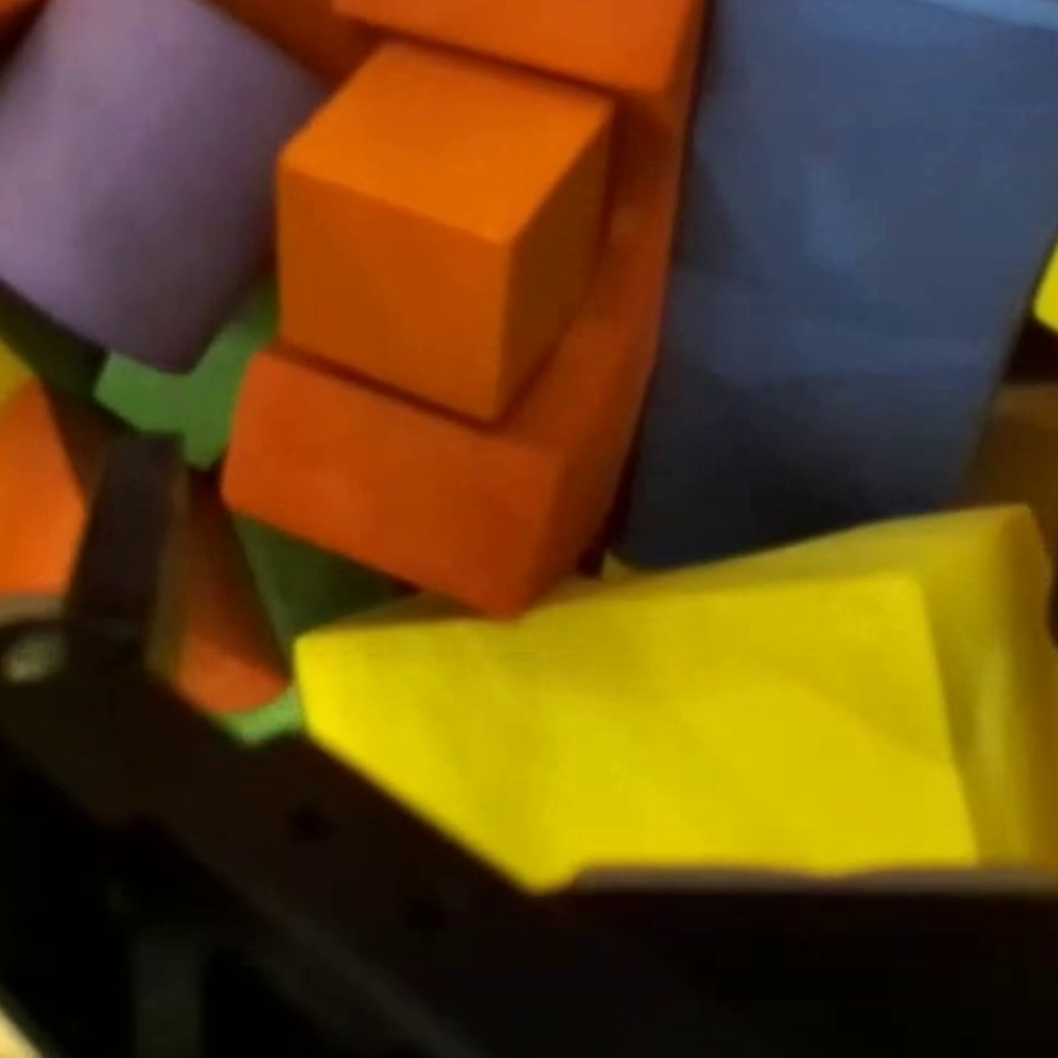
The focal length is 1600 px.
In a frame centered on the small orange-red cube @ 443,230 with image x pointing right, is the x coordinate of the yellow block @ 638,712 negative or positive?
a) positive b) negative
=> a)
From the camera's view, which of right or left makes the statement 'the yellow block @ 638,712 lies to the ___ of the small orange-red cube @ 443,230' true?
a) left b) right
=> b)
Which half, top or bottom, does the blue block @ 867,256 occupy after the frame is given a three-quarter turn clockwise?
a) bottom b) top
=> b)
